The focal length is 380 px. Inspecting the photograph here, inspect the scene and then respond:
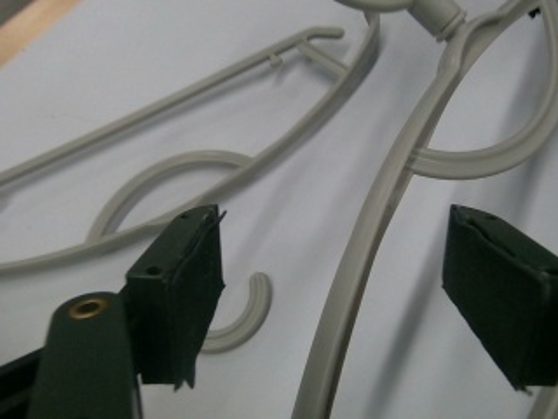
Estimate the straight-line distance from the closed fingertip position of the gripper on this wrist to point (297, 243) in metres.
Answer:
0.119

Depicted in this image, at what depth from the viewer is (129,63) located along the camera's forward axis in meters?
0.335

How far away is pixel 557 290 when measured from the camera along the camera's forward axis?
65 mm

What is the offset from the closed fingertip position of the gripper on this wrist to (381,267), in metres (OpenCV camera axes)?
(0.045, 0.026, 0.103)

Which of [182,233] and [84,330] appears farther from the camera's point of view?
[182,233]

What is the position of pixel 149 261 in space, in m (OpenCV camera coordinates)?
(-0.025, 0.010, 0.075)

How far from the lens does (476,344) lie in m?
0.189

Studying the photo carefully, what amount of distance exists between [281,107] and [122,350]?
9.81 inches

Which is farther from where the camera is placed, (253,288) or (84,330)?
(253,288)

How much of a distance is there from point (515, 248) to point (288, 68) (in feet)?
0.858

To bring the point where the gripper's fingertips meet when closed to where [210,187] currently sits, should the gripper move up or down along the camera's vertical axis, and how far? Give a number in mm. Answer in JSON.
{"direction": "up", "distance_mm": 22}

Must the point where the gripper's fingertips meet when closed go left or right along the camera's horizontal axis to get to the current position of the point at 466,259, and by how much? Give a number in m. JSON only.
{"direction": "right", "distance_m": 0.032}

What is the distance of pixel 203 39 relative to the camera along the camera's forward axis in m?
0.337

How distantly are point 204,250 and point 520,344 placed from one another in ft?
0.224

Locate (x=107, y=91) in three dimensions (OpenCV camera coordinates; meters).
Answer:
(-0.144, -0.099, 0.322)

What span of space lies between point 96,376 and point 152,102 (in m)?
0.288

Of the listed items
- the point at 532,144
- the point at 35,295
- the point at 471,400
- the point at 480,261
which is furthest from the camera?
the point at 35,295

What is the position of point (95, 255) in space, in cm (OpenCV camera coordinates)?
(-11.7, 2.9, 24.4)

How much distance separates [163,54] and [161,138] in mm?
95

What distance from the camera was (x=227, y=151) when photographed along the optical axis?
267 millimetres

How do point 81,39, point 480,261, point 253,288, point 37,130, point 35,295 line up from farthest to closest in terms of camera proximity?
point 81,39, point 37,130, point 35,295, point 253,288, point 480,261

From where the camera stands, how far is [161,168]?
0.880ft

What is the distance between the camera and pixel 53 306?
0.234m

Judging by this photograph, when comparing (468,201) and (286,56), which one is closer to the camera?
(468,201)

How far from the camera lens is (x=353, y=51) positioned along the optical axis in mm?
305

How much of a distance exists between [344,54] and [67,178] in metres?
0.233

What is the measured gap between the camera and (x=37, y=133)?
1.014 feet
